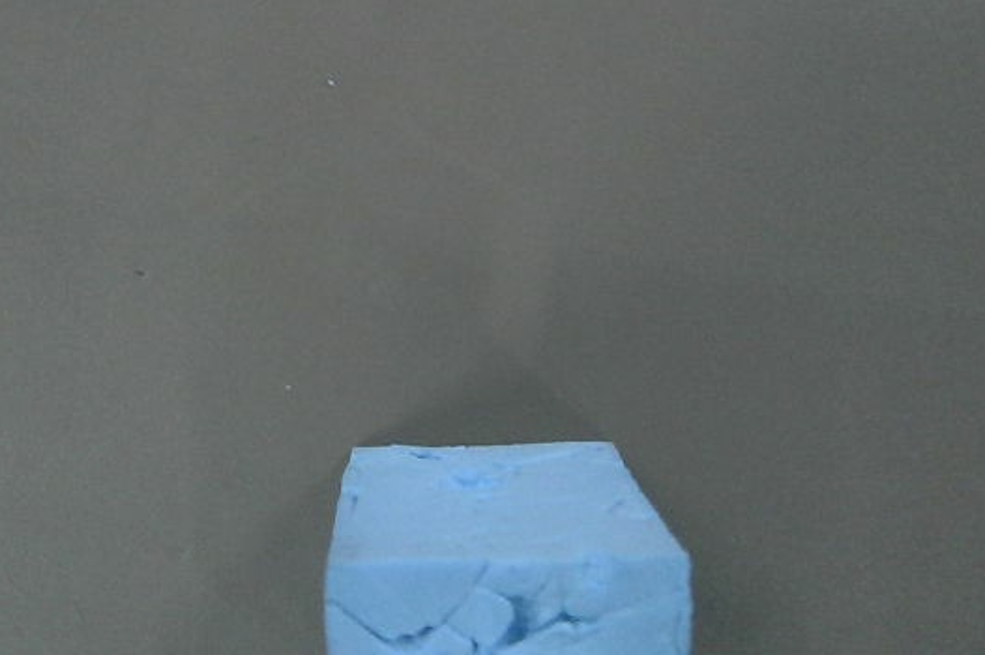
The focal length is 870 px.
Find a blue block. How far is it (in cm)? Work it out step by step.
Position in the image: (470, 551)
Edge pixels: (332, 548), (680, 548)
Apparent size = 680 − 332 = 348 px
Actual size ≈ 5.9 cm
Distance = focal length × actual size ÷ apparent size = 870 × 5.9 ÷ 348 = 14.8 cm
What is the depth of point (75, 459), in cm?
20.4
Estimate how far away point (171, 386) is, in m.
0.204
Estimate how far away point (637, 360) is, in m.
0.201
